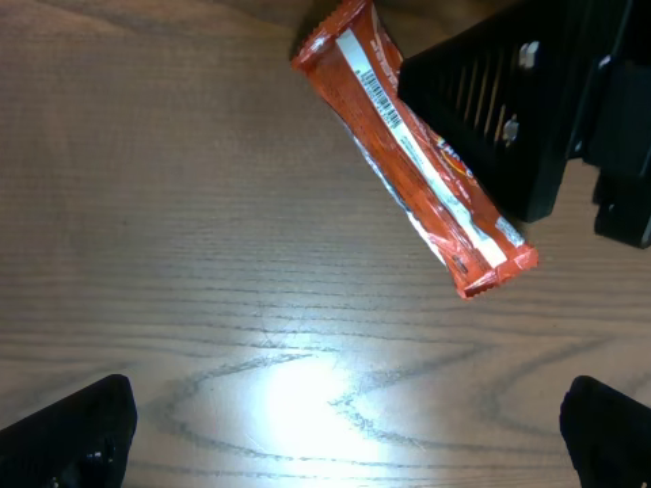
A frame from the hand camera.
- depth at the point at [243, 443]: 27.9 cm
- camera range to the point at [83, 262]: 24.9 cm
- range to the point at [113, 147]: 23.8 cm
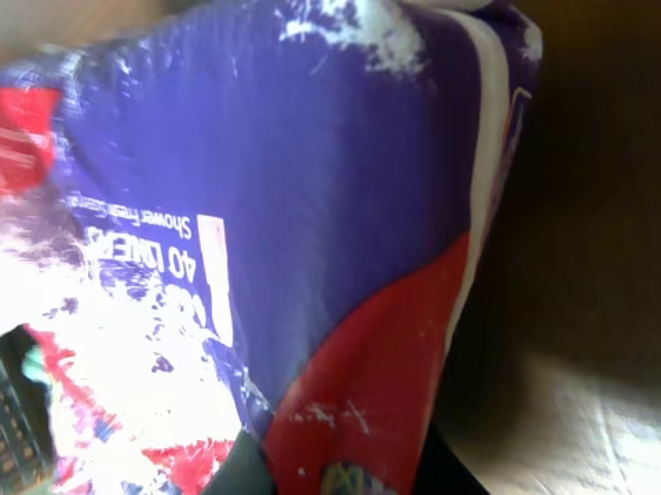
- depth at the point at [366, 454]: 6.1 cm
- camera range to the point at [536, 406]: 9.1 cm
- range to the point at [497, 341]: 9.2 cm
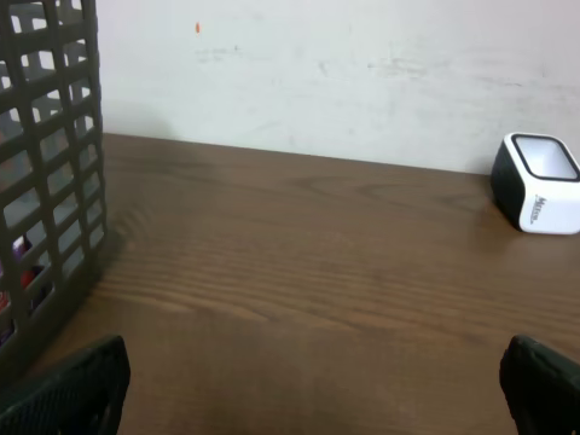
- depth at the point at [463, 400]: 26.7 cm
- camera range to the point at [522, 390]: 8.2 cm
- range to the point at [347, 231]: 43.7 cm
